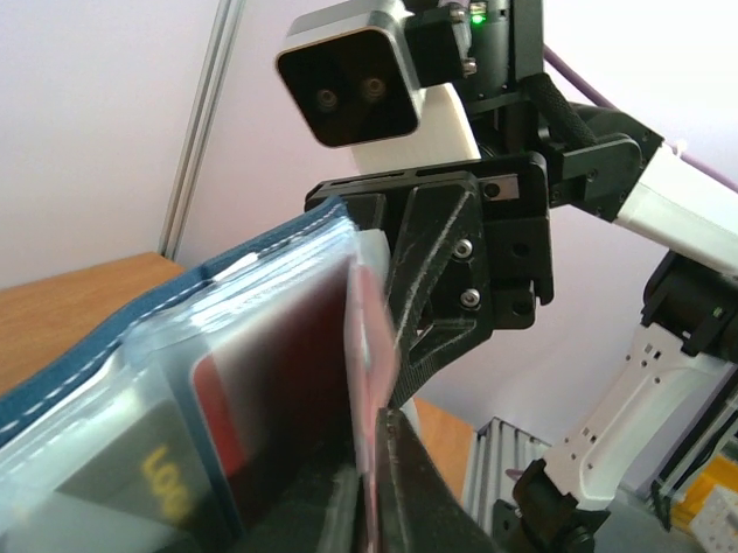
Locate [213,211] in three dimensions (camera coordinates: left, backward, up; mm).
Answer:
(305, -890, 127)

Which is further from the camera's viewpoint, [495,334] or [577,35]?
[495,334]

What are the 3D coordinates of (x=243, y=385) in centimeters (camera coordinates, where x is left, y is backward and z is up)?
(2.4, -8.8, -2.1)

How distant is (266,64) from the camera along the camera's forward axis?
0.79 meters

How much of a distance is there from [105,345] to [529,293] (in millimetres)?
149

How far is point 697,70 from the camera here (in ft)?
2.03

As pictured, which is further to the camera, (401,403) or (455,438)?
(455,438)

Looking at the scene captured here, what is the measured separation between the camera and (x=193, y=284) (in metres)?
0.08

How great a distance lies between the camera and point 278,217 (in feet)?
2.80

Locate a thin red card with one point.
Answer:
(370,335)

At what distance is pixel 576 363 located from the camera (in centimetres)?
77.1

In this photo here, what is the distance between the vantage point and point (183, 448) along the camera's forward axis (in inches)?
3.03

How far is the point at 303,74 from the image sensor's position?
14.7cm

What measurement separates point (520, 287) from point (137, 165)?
30.29 inches

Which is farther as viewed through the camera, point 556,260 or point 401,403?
point 556,260

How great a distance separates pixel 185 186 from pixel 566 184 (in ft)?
2.59

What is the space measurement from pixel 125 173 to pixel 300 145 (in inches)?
11.67

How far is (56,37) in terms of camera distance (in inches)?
21.88
